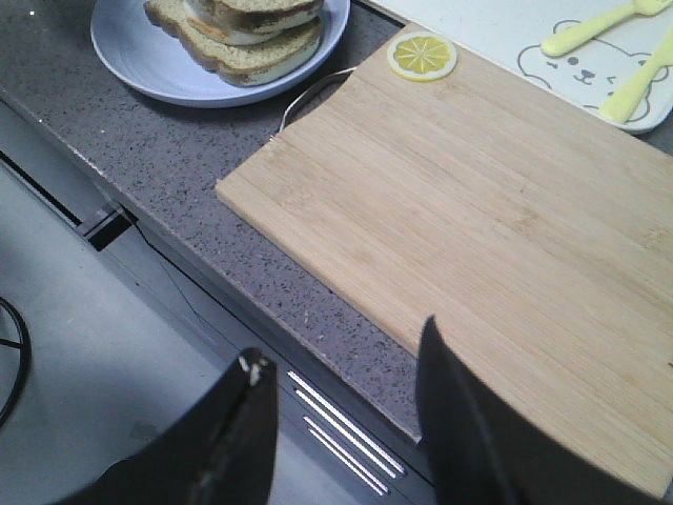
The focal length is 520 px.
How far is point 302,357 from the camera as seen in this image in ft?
1.188

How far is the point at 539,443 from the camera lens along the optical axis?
0.073 metres

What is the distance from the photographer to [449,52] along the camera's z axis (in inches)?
17.11

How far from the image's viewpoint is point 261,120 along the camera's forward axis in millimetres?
431

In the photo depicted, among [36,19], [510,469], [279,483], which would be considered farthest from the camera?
[279,483]

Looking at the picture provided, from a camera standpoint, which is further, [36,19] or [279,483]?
[279,483]

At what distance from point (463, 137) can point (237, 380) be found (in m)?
0.337

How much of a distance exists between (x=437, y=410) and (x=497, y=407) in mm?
14

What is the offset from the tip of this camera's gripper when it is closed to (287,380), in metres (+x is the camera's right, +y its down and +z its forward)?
(-0.054, 0.125, 0.465)

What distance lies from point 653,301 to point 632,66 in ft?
0.755

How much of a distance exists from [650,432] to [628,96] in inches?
10.57

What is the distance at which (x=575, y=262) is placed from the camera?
0.338m

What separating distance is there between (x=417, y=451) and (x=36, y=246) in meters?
1.309

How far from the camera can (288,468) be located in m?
1.076

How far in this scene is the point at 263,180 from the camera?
37.8cm

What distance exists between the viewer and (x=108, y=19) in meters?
0.469

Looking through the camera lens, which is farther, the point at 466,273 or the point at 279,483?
the point at 279,483

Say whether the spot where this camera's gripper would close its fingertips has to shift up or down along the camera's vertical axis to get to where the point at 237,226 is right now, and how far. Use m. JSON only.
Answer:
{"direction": "up", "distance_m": 0.042}

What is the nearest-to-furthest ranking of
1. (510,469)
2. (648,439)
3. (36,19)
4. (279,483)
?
(510,469) → (648,439) → (36,19) → (279,483)

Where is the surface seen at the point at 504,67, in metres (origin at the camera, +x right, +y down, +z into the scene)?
(0.141, -0.142, 0.430)

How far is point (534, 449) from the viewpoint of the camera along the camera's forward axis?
72 millimetres

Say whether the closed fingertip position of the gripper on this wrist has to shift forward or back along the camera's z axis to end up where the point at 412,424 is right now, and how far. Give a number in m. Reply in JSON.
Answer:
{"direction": "forward", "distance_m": 0.189}

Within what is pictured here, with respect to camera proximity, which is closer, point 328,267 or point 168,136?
point 328,267

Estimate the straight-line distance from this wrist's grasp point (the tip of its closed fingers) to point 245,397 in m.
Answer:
0.033

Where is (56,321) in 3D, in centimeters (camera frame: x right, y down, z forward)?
(-65.5, 19.2, 123.6)

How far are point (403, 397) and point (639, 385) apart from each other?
134 mm

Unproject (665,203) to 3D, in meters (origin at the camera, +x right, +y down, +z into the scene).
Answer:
(0.228, -0.025, 0.359)
